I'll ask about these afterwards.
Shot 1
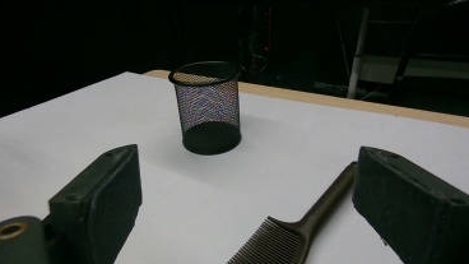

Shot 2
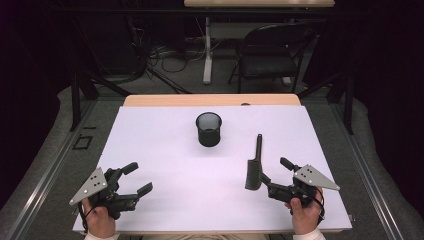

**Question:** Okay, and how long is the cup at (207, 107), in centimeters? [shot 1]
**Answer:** It's about 12.6cm long.

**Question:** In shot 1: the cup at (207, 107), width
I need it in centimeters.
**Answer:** The cup at (207, 107): about 7.5cm.

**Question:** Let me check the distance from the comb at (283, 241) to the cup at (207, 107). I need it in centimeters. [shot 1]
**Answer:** It's about 17.2cm.

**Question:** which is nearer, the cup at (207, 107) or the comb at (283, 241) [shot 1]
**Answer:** The comb, it seems.

